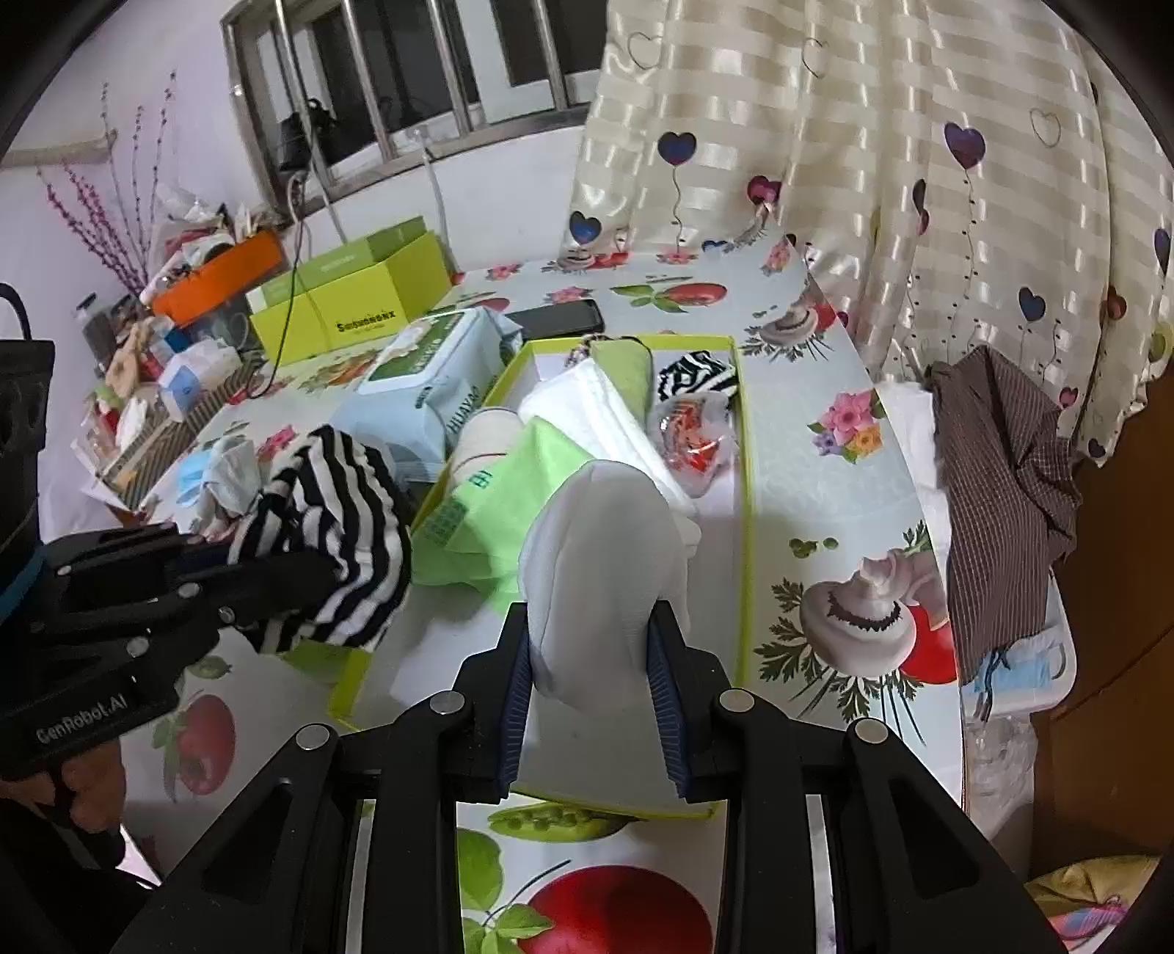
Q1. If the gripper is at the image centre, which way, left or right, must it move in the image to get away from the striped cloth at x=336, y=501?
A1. Right

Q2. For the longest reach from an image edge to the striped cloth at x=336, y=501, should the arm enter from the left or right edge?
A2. Right

